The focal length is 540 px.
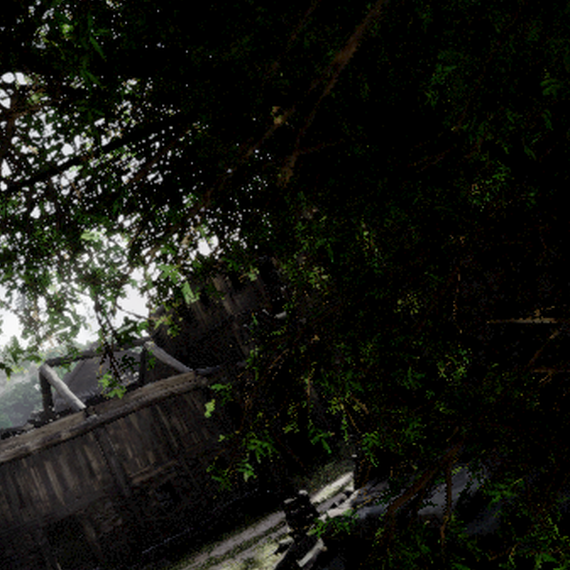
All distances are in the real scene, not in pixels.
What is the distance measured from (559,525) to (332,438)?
57.8ft

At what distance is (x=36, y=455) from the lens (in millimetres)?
18253

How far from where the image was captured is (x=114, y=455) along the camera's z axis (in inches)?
758

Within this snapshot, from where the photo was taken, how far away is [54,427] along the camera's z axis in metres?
18.9

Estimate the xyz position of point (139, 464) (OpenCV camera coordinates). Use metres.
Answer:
(-5.51, 6.90, 19.66)

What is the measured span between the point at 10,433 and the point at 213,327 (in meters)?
9.76

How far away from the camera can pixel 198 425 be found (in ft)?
70.2

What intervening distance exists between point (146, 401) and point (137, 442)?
160 centimetres

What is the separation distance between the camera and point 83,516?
707 inches

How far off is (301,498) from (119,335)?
34.5 ft

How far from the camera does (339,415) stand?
27925mm

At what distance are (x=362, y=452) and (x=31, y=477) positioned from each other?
40.5 feet

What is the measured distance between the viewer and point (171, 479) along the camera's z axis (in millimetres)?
19928

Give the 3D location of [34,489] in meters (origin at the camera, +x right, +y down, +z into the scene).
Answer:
(-8.62, 7.14, 17.74)

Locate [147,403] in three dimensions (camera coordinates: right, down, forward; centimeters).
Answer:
(-539, 480, 2075)

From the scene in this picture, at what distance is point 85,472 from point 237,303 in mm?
10088

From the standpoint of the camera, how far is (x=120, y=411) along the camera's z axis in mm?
20123

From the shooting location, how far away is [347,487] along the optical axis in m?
14.9
